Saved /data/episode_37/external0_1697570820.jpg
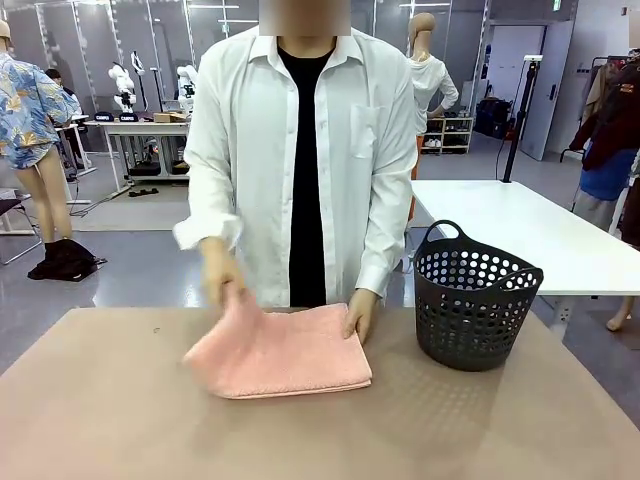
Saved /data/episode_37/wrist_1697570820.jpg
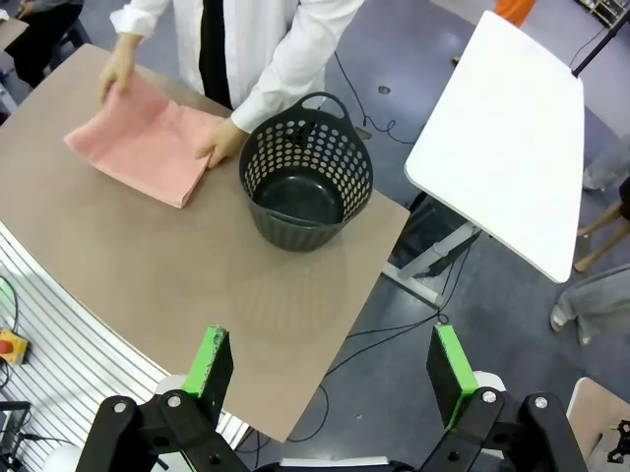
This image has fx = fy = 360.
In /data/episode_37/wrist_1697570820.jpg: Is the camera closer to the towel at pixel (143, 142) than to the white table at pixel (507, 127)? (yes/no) yes
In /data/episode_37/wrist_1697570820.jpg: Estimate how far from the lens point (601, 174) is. 1.97 meters
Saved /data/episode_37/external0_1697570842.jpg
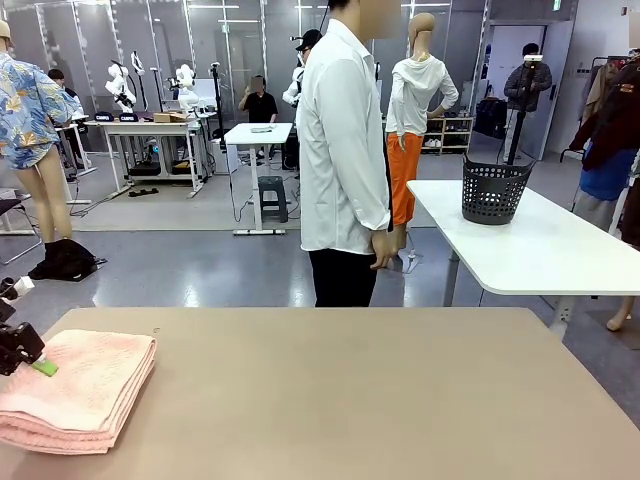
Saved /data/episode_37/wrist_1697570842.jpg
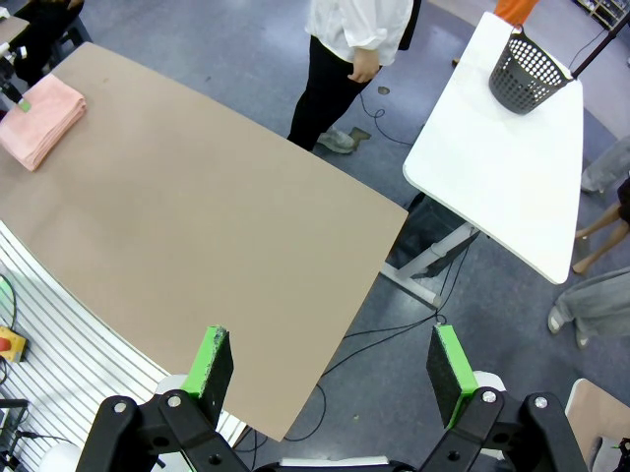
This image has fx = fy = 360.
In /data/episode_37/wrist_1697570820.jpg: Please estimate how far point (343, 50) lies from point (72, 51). 1.99 meters
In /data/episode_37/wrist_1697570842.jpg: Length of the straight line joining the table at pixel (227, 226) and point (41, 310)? 0.59 meters
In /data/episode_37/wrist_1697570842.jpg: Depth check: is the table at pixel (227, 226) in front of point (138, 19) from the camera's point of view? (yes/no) yes
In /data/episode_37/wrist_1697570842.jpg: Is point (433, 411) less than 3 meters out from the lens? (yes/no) yes
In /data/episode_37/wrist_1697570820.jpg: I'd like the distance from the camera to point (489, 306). 1.74 meters
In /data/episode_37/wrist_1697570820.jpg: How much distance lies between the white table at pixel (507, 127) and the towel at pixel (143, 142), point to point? 1.09 meters
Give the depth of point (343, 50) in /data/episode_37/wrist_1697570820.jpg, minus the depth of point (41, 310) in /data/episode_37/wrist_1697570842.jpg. 1.46 meters
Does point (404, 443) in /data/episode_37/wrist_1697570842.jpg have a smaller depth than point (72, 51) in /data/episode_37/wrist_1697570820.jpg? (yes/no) yes
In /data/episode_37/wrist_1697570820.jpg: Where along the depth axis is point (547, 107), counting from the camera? 1.12 meters
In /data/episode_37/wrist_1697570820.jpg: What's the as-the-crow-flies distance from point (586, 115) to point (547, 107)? 2.25 meters
